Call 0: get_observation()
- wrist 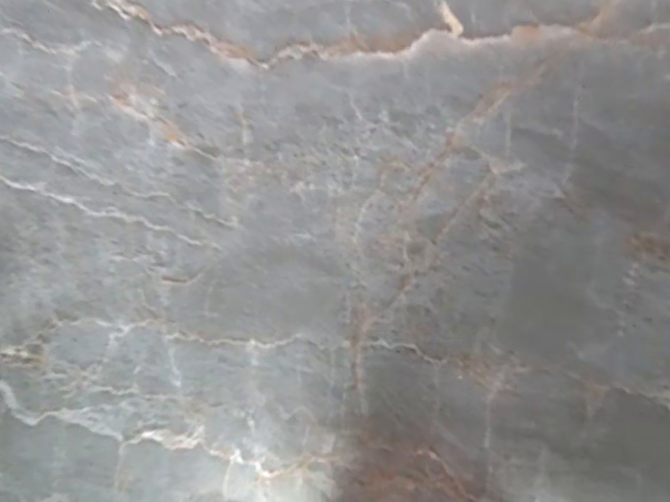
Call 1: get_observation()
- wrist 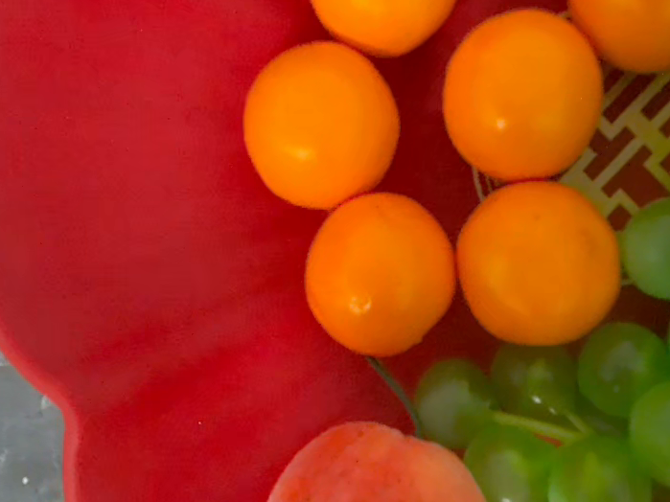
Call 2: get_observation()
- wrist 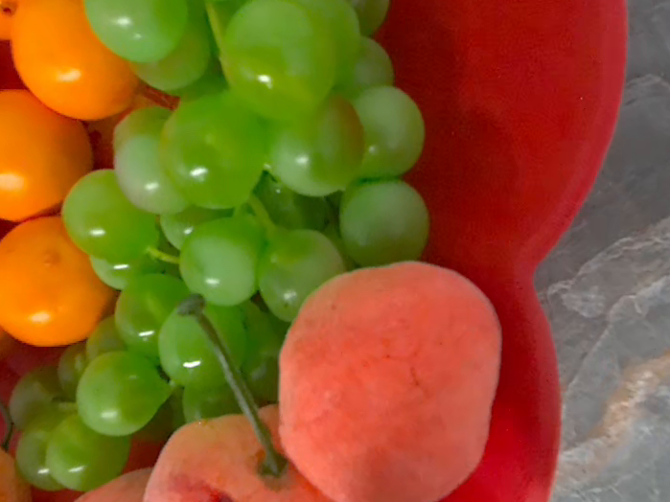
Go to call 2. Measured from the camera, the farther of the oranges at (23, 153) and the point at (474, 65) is the oranges at (23, 153).
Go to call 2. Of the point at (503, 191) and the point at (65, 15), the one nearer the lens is the point at (503, 191).
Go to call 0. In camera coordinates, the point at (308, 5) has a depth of 12.6cm.
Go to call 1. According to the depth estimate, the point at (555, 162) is 12.4cm from the camera.
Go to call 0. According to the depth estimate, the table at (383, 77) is 12.4cm from the camera.
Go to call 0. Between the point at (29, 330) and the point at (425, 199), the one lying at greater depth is the point at (29, 330).
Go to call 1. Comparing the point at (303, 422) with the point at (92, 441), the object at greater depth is the point at (303, 422).
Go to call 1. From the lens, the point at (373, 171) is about 13.4cm away.
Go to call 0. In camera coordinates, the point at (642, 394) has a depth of 11.5cm.
